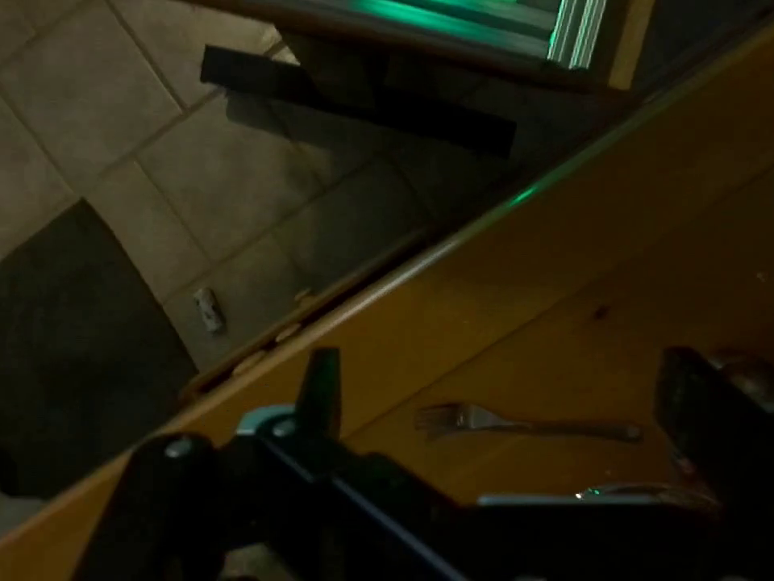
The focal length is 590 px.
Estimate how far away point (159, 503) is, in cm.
9.3
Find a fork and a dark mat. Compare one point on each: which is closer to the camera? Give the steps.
Fork: pixel (484, 418), depth ≈ 46.2 cm
Dark mat: pixel (47, 346), depth ≈ 144.1 cm
Comparison: 46.2 < 144.1
Answer: fork
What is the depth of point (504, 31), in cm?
53.5
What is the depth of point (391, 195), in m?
1.40
